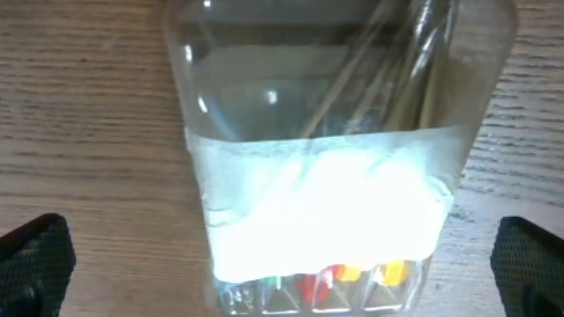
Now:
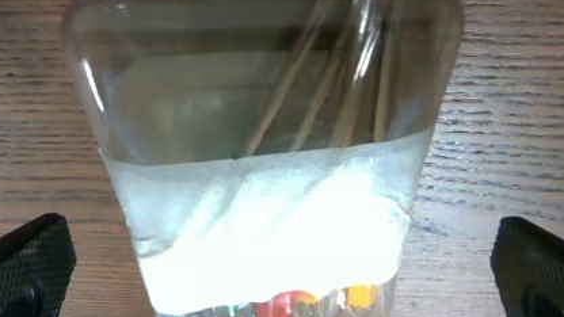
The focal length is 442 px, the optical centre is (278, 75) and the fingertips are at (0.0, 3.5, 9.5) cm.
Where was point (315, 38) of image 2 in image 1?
[375, 35]
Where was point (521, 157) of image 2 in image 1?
[548, 151]
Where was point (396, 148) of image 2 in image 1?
[451, 134]
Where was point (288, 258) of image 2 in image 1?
[342, 231]
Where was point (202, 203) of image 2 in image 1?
[278, 178]
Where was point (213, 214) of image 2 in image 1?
[285, 188]
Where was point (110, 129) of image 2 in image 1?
[198, 109]
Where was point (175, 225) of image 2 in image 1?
[251, 197]
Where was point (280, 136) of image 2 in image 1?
[335, 121]
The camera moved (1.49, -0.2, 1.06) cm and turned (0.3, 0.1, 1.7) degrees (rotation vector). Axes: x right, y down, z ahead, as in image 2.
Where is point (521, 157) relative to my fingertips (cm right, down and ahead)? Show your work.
Same point in image 1: (548, 151)
Lens distortion: small
Without the rotation = (548, 151) rotated by (-0.3, -0.1, -1.7) degrees = (549, 145)
Parallax in x = 549 − 521 = 28 px
Pixels from centre = 549 − 278 = 271 px
Depth = (focal length × move right − pixels from centre × move ahead) / parallax = (442 × 1.49 − 271 × 1.06) / 28 = (658.58 − 287.26) / 28 = 371.32 / 28 = 13.3 cm
Right of the camera = (x − centre x) × depth / focal length = (521 − 278) × 13.3 / 442 = 7.3 cm
Down from the camera = (y − centre y) × depth / focal length = (157 − 75) × 13.3 / 442 = 2.5 cm
Offset = (right, down, depth) − fingertips = (7.3, 2.5, 13.3) − (0.0, 3.5, 9.5) = (7.3, -1.0, 3.8) cm
Would closing now pinch that exact spot? no
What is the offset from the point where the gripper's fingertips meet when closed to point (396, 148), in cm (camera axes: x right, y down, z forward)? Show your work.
Same point in image 1: (451, 134)
Lens distortion: small
Without the rotation = (451, 134) rotated by (-0.3, -0.1, -1.7) degrees = (452, 131)
Parallax in x = 452 − 396 = 56 px
Pixels from centre = 452 − 278 = 174 px
Depth = (focal length × move right − pixels from centre × move ahead) / parallax = (442 × 1.49 − 174 × 1.06) / 56 = (658.58 − 184.44) / 56 = 474.14 / 56 = 8.5 cm
Right of the camera = (x − centre x) × depth / focal length = (396 − 278) × 8.5 / 442 = 2.3 cm
Down from the camera = (y − centre y) × depth / focal length = (148 − 75) × 8.5 / 442 = 1.4 cm
Offset = (right, down, depth) − fingertips = (2.3, 1.4, 8.5) − (0.0, 3.5, 9.5) = (2.3, -2.1, -1.0) cm
Would closing now pinch that exact spot? no
